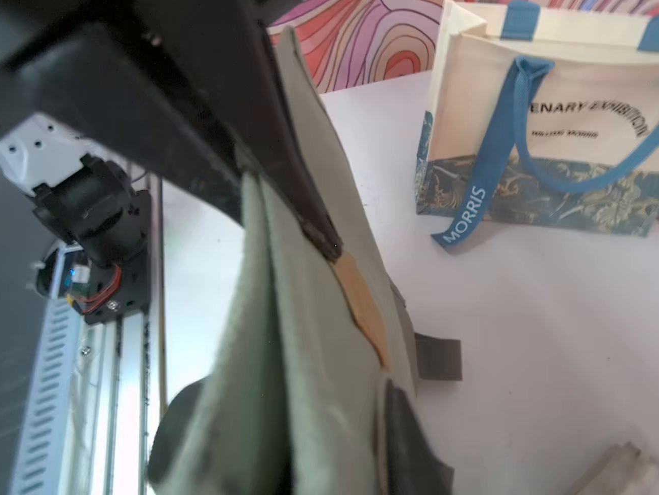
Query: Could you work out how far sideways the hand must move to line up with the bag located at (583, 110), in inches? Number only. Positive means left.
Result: -10
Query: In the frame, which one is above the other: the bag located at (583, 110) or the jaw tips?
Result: the bag located at (583, 110)
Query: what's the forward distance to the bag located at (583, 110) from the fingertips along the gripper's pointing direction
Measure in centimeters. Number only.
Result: 35
